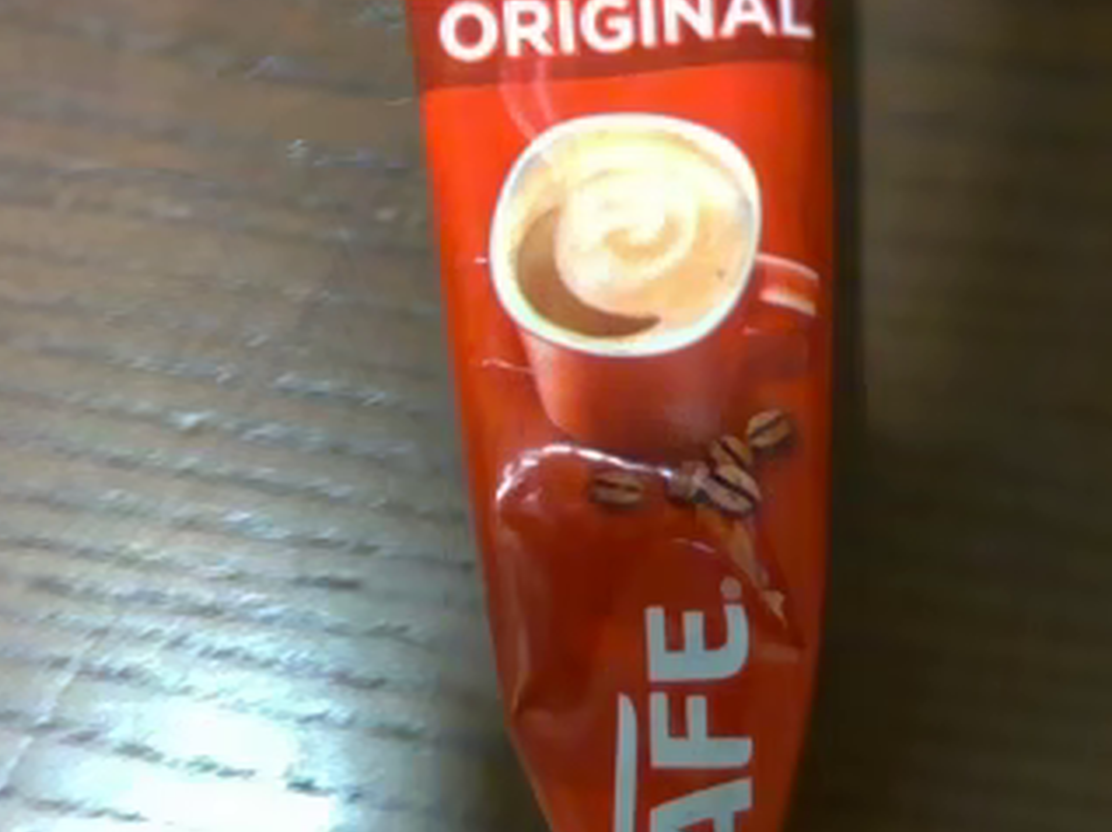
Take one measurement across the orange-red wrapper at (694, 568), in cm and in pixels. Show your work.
Real span ≈ 2.4 cm
Opposite edges: (487, 575), (822, 564)
Span in the image = √((822 − 487)² + (575 − 564)²) = 335 px
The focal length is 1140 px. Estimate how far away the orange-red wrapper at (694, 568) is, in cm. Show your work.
Distance = focal length × real span / span in the image = 1140 × 2.4 / 335 = 8.2 cm
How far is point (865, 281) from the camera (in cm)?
9.1
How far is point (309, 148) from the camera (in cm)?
8.9
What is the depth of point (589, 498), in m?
0.079
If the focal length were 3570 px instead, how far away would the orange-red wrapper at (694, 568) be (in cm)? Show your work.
Distance = focal length × real span / span in the image = 3570 × 2.4 / 335 = 25.6 cm
